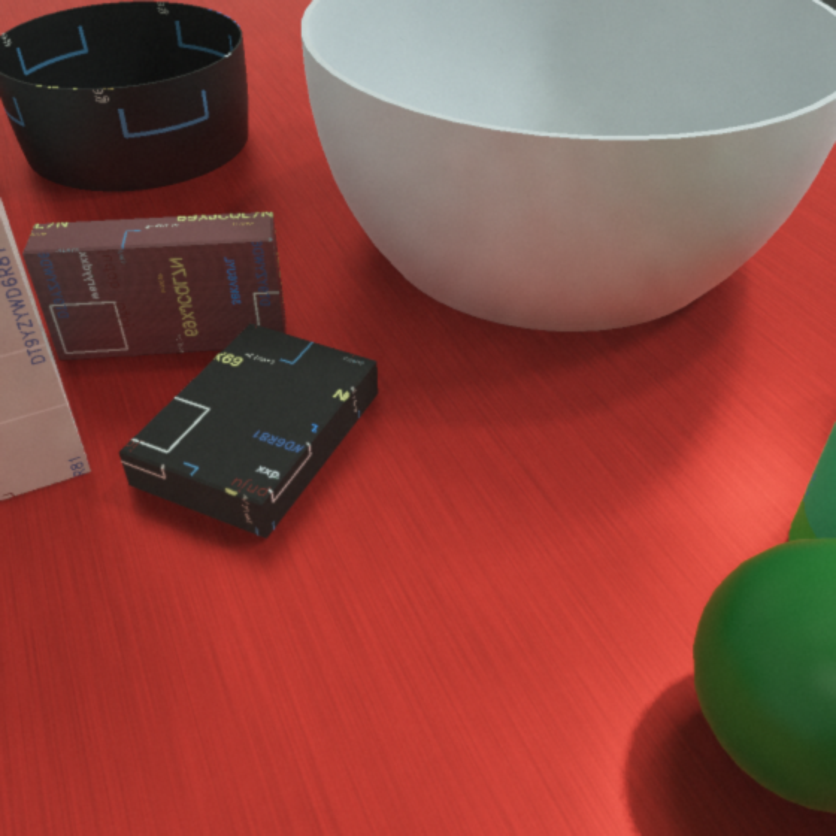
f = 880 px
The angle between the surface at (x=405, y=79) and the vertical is 17 deg.
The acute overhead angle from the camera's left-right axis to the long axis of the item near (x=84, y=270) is 6 deg.
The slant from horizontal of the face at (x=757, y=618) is 50 deg.
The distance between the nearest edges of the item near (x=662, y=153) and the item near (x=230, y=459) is 4.3 centimeters.
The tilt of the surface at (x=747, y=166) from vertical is 3 deg.
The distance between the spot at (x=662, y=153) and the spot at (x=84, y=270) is 18.5 centimeters.
